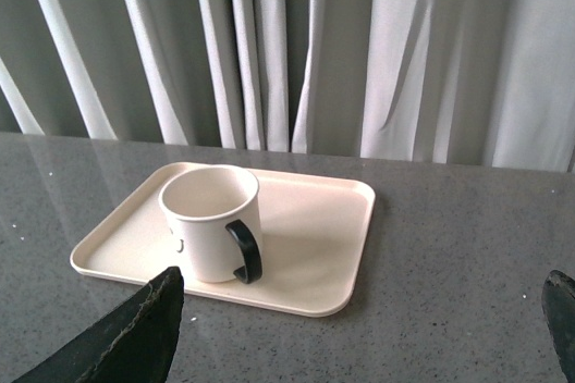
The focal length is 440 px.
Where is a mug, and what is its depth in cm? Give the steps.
Position in the image: (208, 204)
Opposite edges: (207, 166), (214, 282)
Apparent size = sqrt((214 - 207)**2 + (282 - 166)**2) = 116 px
Real size ~ 11.8 cm
Distance from the camera = focal length * real size / apparent size = 440 * 11.8 / 116 = 44.8 cm
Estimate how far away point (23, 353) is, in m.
0.366
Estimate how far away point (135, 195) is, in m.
0.554
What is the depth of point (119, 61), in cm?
66.3
